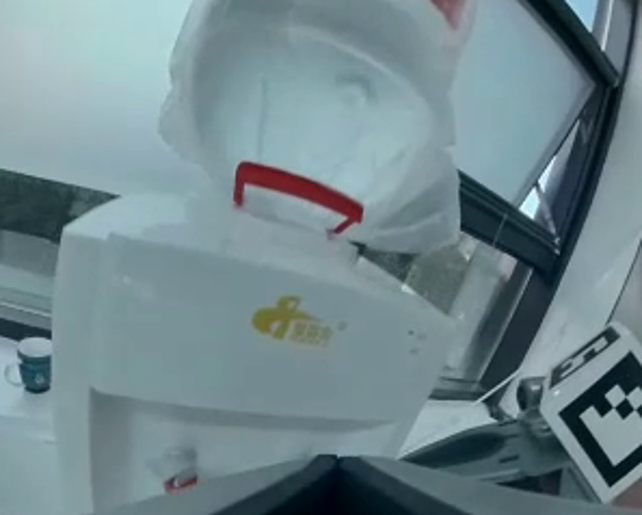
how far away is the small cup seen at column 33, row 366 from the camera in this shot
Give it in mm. 485mm
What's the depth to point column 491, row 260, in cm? 130.2cm
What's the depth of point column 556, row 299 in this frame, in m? 1.107m
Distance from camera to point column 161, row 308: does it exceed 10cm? Yep
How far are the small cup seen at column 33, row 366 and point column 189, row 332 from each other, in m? 0.574m
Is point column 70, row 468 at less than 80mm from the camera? Nope
